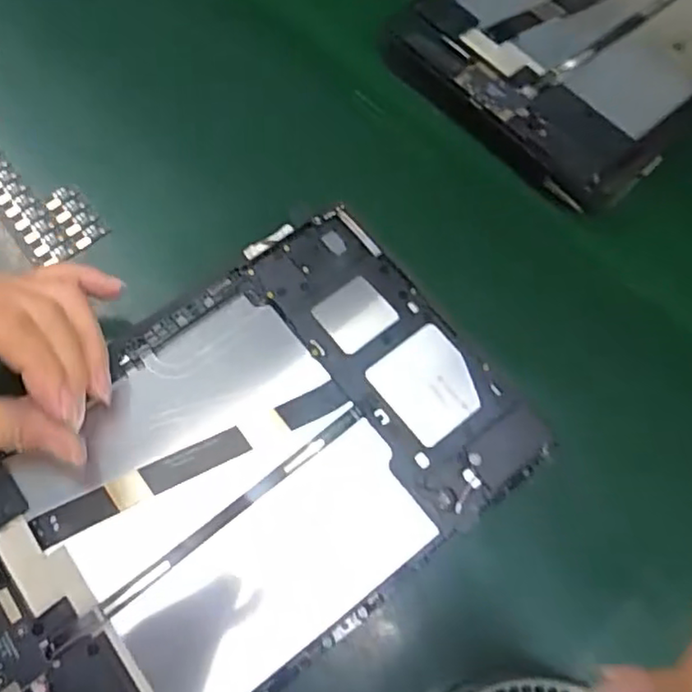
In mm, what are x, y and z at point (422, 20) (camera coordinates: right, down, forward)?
(41, -189, 380)

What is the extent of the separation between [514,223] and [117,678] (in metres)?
0.297

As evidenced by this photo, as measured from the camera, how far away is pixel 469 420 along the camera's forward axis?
0.971 ft

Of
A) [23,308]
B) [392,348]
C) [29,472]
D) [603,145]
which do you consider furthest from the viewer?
[603,145]

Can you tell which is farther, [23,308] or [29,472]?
[29,472]

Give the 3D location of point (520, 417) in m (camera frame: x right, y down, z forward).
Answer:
(0.070, 0.029, 0.295)

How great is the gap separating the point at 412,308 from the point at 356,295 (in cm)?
2.7

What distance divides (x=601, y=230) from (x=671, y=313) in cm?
5.4

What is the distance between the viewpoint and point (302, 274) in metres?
0.305

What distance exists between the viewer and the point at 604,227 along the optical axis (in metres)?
0.376

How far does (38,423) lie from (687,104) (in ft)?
1.217

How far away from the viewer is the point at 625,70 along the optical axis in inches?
15.16

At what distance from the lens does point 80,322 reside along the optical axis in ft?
0.812

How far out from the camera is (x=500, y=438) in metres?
0.292

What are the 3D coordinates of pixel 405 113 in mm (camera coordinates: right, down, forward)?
(32, -137, 386)

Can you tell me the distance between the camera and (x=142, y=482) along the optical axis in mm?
267

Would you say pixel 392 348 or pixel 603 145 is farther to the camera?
pixel 603 145

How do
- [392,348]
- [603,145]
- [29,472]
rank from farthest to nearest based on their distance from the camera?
[603,145] → [392,348] → [29,472]

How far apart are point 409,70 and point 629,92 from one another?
0.117m

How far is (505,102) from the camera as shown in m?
0.360

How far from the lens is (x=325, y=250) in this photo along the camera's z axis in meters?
0.312

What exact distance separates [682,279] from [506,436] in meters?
0.152

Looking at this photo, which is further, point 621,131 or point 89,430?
point 621,131
